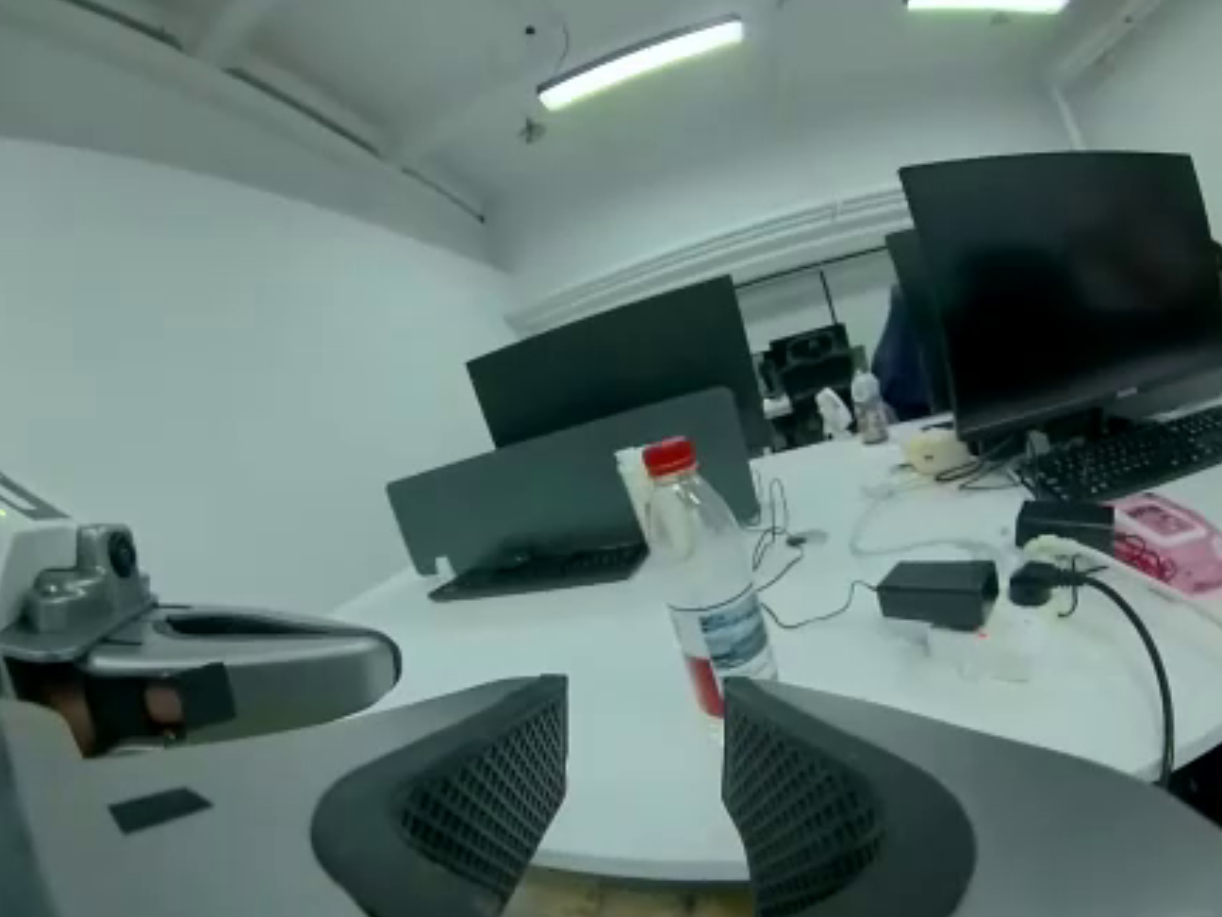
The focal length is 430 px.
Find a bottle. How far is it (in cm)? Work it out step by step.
Location: (697, 536)
Edge pixels: (665, 588), (747, 564)
Apparent size = √((747 − 665)² + (588 − 564)²) = 85 px
Actual size ≈ 5.4 cm
Depth = focal length × actual size ÷ apparent size = 430 × 5.4 ÷ 85 = 27.3 cm
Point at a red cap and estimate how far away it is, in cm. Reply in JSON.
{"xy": [666, 457], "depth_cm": 26.1}
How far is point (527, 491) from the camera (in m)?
0.819
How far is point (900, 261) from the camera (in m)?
0.725
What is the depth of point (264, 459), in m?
1.270
